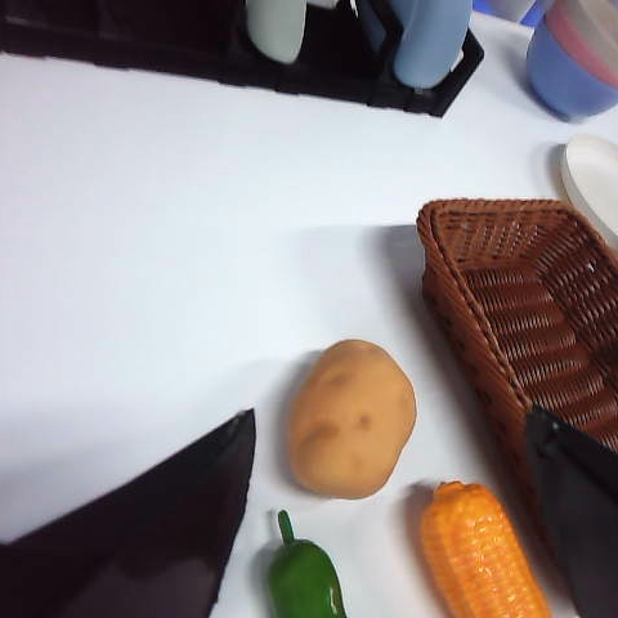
[request] Would pulling the corn to the left bring it closer to the centre of the photo?
[reply] yes
[request] Which should a helper touch first if told to work through the objects from left to right in this photo, the corn or the potato?
[reply] the potato
[request] After a horizontal flip of this frame, like a selfie preview, where would the basket at x=534, y=303 appear: right or left?
[reply] left
